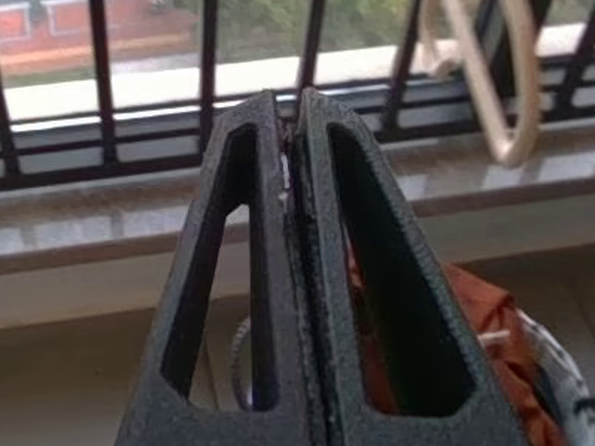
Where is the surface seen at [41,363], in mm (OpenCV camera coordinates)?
(-389, 210, 1436)

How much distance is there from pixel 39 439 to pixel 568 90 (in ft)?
2.923

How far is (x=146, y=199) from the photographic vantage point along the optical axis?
130.1cm

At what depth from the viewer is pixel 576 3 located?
1.300m

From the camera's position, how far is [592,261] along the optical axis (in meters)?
1.620

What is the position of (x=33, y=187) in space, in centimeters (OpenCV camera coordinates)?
(-35.6, -4.7, 126.6)

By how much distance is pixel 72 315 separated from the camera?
4.683ft

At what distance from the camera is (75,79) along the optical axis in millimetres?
1186

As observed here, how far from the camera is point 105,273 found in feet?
4.422

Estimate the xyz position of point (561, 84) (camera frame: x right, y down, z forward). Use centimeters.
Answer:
(35.7, -19.2, 137.0)

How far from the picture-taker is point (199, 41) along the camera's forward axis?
3.807ft

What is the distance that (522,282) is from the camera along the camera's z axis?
158.4 cm

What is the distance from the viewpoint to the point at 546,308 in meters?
1.566
